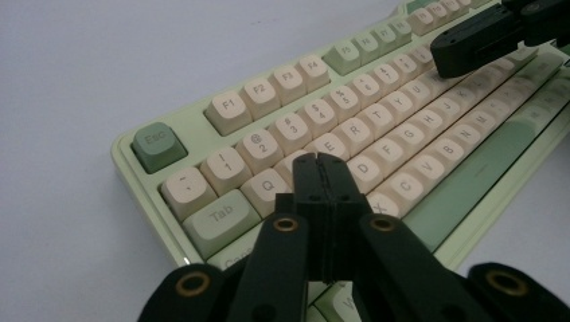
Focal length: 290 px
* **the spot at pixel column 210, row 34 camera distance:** 9.6 inches.
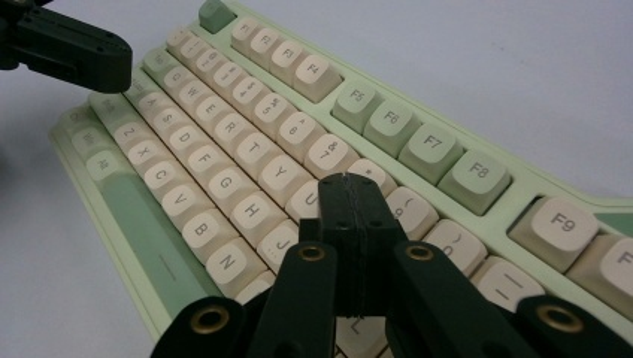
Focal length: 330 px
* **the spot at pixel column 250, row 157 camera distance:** 5.5 inches.
